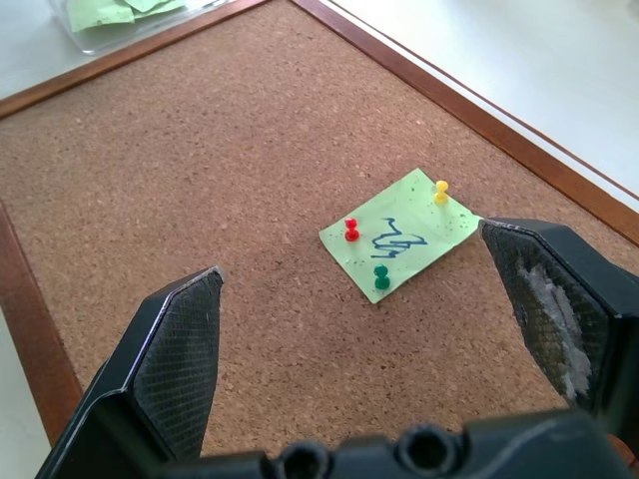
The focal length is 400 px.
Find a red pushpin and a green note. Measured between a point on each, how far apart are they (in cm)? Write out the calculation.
Red pushpin: pixel (351, 235), depth ≈ 22.2 cm
Green note: pixel (406, 232), depth ≈ 22.5 cm
Offset across the image ≈ 3.2 cm
Depth offset = 22.5 − 22.2 = 0.3 cm
Distance = √(offset across the image² + depth offset²) = √(3.2² + 0.3²) = 3.2 cm
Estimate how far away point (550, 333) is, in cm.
7.4
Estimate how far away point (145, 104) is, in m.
0.278
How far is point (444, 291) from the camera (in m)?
0.208
